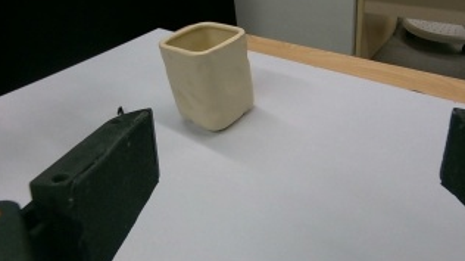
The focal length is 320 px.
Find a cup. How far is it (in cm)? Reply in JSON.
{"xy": [200, 64], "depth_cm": 33.0}
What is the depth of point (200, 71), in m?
0.34
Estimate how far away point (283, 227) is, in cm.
27.2
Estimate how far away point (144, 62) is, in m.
0.58
